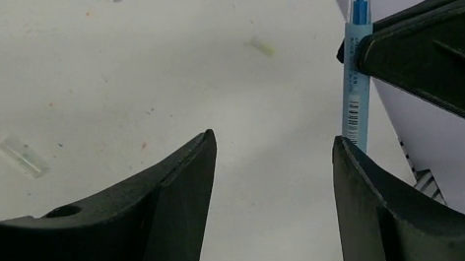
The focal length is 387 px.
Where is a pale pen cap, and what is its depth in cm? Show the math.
Position in the image: (23, 156)
Edge pixels: (3, 140), (42, 175)
Size in pixels = √((42 − 3)² + (175 − 140)²) = 52 px
True size ≈ 4.2 cm
Distance = focal length × true size / size in pixels = 387 × 4.2 / 52 = 31.3 cm
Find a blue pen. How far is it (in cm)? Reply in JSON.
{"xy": [352, 70], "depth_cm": 15.5}
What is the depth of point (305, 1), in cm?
70.7
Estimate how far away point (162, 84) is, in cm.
43.9
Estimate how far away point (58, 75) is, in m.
0.36
